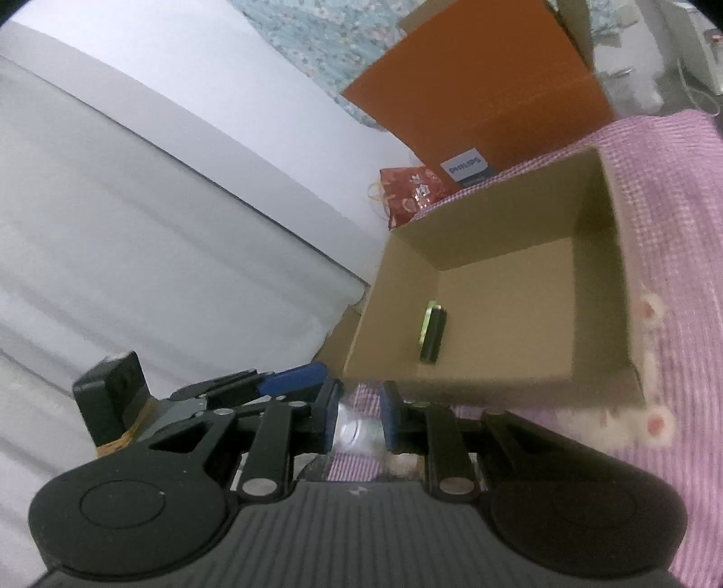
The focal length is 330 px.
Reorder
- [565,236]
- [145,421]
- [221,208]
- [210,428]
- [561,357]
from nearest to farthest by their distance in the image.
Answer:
1. [210,428]
2. [145,421]
3. [561,357]
4. [565,236]
5. [221,208]

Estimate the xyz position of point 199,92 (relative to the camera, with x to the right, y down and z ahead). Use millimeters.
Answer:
(-521, -697, 842)

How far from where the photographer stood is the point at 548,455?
62 mm

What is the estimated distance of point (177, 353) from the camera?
3.425ft

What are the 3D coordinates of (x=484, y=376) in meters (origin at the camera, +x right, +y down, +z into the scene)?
(0.139, 0.079, 0.350)

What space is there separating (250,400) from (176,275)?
1.00 metres

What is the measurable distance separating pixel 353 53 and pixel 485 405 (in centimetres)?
132.3

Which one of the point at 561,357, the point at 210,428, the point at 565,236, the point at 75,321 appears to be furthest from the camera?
the point at 75,321

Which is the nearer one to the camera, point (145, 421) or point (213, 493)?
point (213, 493)

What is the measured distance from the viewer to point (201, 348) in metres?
1.10

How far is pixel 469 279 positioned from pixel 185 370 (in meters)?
1.01

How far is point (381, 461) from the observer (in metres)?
0.38

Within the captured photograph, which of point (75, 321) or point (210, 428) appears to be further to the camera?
point (75, 321)

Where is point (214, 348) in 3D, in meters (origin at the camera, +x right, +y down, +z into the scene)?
(-0.527, 0.159, 1.137)

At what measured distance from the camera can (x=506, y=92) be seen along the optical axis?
16.80 inches

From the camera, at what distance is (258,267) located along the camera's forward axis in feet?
4.13

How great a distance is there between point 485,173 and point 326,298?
0.94 meters

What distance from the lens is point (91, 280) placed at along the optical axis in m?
0.88

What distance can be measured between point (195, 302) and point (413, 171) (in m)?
0.94

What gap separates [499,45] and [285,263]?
111.8 cm

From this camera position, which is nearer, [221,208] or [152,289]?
[152,289]

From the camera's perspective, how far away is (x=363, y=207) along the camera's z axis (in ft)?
3.88

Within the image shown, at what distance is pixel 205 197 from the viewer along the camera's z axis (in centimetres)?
113.6
